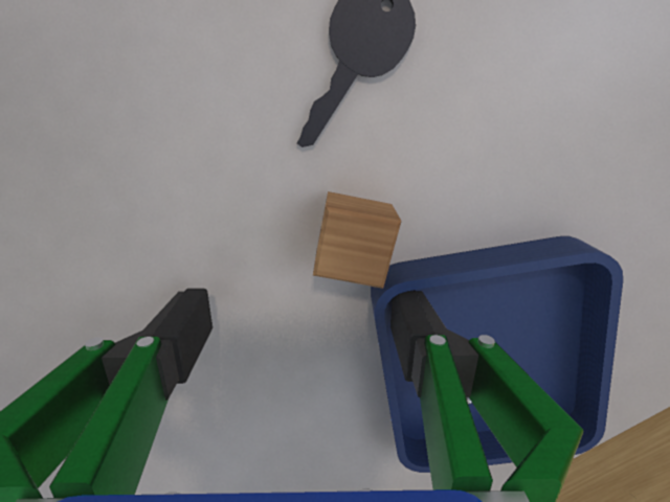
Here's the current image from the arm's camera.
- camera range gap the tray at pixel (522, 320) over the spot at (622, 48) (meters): 0.036
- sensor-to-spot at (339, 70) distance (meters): 0.122
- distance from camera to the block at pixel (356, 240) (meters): 0.121
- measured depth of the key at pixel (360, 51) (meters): 0.120
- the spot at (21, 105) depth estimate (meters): 0.130
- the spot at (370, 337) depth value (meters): 0.165
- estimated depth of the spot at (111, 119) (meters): 0.131
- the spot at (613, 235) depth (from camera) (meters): 0.146
